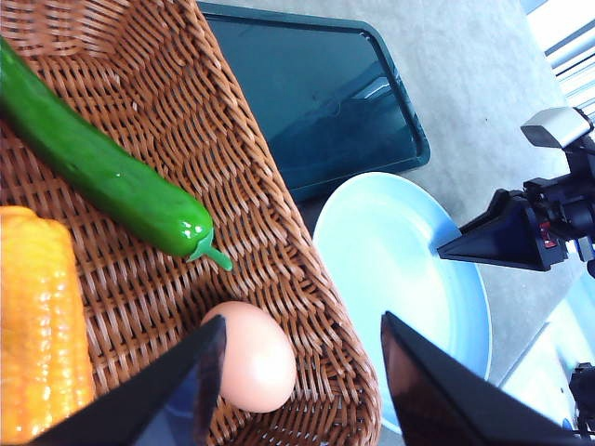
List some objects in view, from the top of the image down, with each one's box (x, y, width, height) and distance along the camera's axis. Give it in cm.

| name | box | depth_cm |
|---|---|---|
| brown wicker basket | [0, 0, 380, 446] | 25.0 |
| dark green tray | [199, 3, 231, 198] | 38.4 |
| light blue plate | [313, 173, 179, 259] | 36.3 |
| yellow corn cob | [0, 206, 94, 237] | 14.9 |
| pink egg | [203, 301, 94, 112] | 20.6 |

